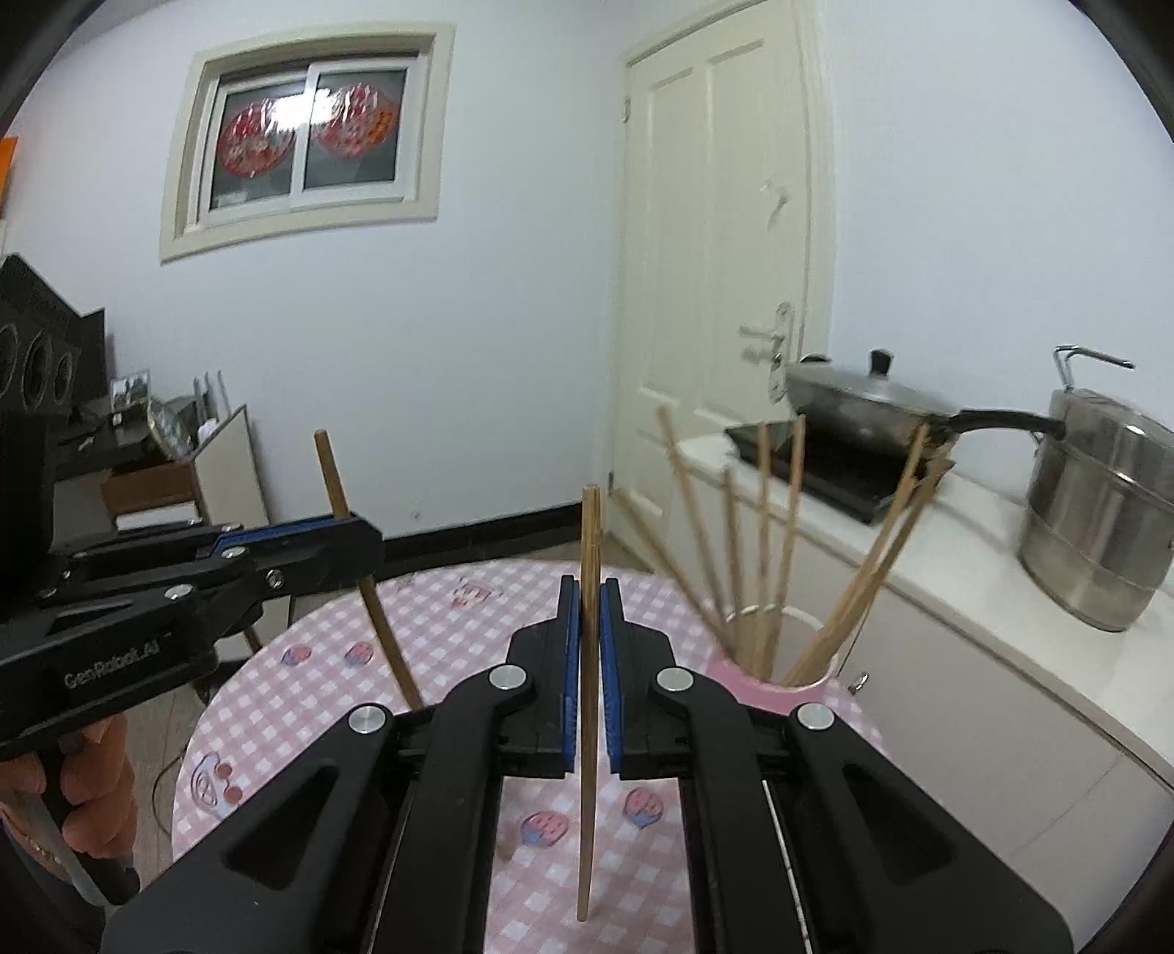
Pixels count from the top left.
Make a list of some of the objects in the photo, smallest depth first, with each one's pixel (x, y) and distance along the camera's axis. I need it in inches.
1. pink cup: [799, 627]; 10.6 in
2. stainless steel pot: [872, 411]; 19.4 in
3. black stove: [861, 484]; 19.5 in
4. white door: [717, 241]; 44.3 in

